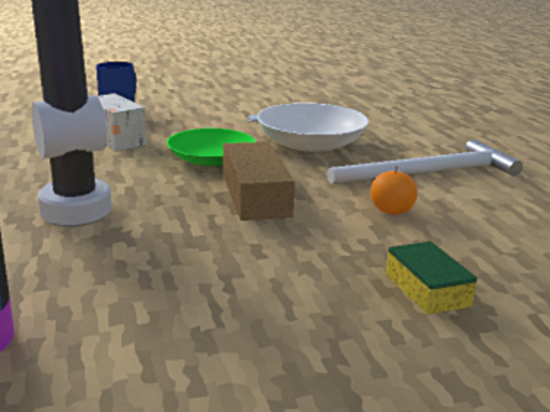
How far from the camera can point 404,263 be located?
70.7 cm

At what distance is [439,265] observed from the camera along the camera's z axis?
0.703 meters

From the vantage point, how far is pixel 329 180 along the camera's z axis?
99.8 cm

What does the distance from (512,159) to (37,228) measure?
732mm

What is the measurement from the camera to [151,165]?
3.419 feet

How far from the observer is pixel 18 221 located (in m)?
0.838

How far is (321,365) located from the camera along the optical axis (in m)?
0.596

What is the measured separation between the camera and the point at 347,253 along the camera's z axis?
2.607 feet

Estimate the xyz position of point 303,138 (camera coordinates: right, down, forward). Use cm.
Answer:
(4.7, -11.4, 106.7)

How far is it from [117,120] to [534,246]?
673 millimetres

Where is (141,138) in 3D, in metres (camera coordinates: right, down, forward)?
(-0.239, -0.122, 1.124)

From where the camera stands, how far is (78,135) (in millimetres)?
792

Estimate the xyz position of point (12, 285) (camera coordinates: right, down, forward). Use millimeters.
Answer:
(-290, 88, 694)

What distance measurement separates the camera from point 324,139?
1.068m
